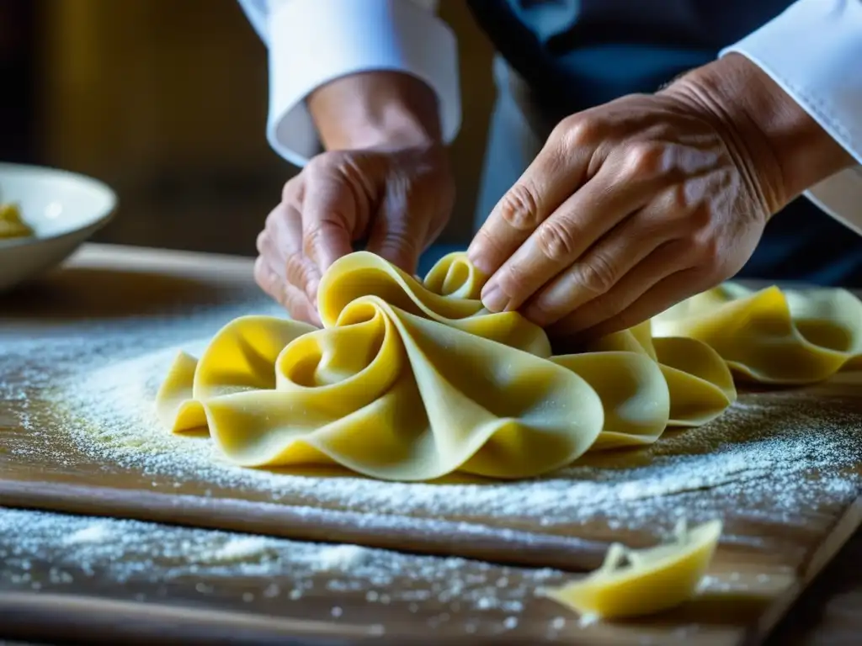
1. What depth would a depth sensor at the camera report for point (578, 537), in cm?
72.5
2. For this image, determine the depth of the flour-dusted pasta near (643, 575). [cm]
65.4
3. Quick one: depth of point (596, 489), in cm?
76.9
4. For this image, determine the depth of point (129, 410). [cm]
87.8
